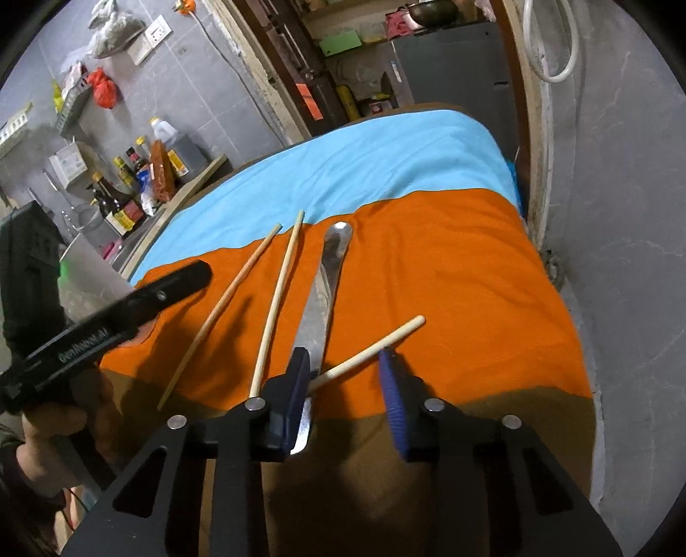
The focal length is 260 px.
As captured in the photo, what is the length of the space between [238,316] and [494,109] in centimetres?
116.1

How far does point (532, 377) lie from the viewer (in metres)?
0.09

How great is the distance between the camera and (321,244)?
0.644ft

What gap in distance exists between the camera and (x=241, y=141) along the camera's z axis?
0.66m

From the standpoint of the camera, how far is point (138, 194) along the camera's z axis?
67.4 cm

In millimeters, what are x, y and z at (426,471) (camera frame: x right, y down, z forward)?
(33, 71, 78)

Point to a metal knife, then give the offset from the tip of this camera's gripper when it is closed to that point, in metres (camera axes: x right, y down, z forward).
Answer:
[320, 296], offset (-0.014, -0.030, 0.035)

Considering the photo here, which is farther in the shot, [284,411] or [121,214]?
[121,214]

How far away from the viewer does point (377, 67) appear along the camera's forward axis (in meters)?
1.30

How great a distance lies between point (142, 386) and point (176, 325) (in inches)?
2.72

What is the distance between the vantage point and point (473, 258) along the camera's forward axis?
0.14 metres

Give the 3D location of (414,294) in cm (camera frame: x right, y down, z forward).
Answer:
(4.0, 0.5, 13.8)

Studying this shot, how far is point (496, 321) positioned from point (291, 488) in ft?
0.40

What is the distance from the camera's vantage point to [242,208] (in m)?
0.28

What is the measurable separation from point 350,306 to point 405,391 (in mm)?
72

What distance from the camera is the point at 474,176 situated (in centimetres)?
18.0

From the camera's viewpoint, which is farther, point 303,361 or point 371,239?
point 371,239

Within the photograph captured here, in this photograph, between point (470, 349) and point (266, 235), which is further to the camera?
point (266, 235)
